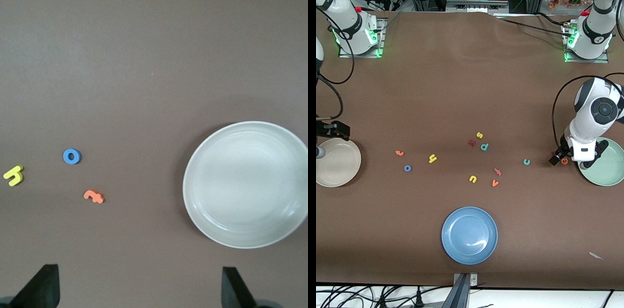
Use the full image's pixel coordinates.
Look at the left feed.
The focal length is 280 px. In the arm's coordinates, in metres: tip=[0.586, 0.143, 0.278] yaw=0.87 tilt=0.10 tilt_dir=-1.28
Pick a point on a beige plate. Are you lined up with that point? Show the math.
Beige plate: pixel (250, 184)
Where the gripper would land: (161, 174)
Error right in the picture ≈ 0.138 m
Error up in the picture ≈ -0.017 m
Picture right, in the arm's axes = (cos(yaw), sin(yaw)) = (cos(0.87), sin(0.87)) = (0.645, 0.764)
Picture up, in the arm's axes = (-sin(yaw), cos(yaw)) = (-0.764, 0.645)
Move = error right * picture right + error up * picture up = 0.138 * (0.645, 0.764) + (-0.017) * (-0.764, 0.645) = (0.102, 0.094) m
Target = tip + move = (0.586, 0.143) + (0.102, 0.094) = (0.688, 0.237) m
Length of the move = sqrt(0.102^2 + 0.094^2) = 0.139 m
Lined up (within 0.02 m)? 0.139 >= 0.02, so no
